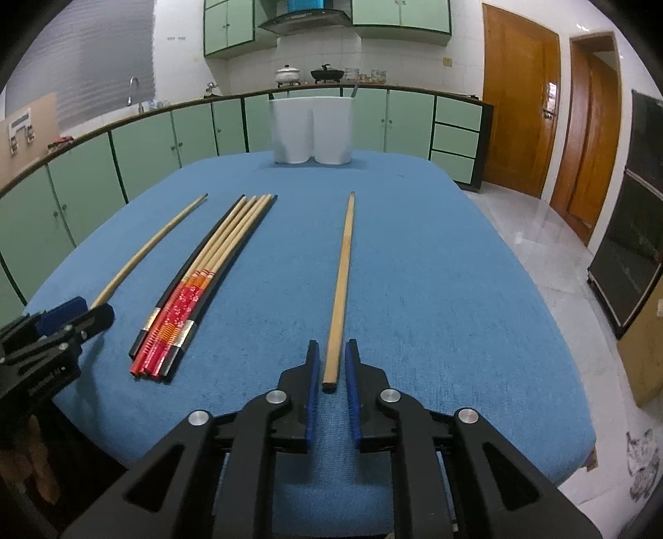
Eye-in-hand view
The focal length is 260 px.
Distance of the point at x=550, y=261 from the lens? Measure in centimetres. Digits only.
108.8
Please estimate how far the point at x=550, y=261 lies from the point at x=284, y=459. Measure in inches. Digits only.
65.5
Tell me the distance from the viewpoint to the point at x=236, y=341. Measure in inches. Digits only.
5.4
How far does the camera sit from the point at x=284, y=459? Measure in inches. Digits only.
3.5
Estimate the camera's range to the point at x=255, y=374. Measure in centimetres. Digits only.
12.2
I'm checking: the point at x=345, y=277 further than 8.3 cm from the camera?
yes
